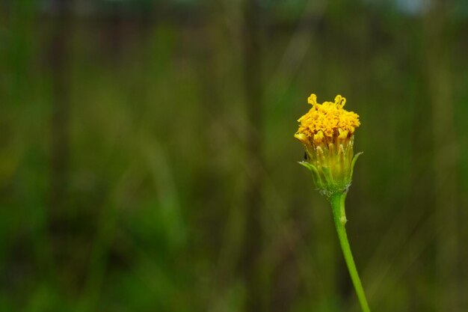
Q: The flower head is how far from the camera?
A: 0.135 meters.
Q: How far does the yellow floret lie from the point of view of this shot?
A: 0.136 meters.
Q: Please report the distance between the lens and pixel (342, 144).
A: 0.135 meters.
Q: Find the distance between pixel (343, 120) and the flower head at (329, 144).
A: 0.004 meters.
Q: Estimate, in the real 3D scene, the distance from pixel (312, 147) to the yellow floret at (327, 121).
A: 0.004 meters.
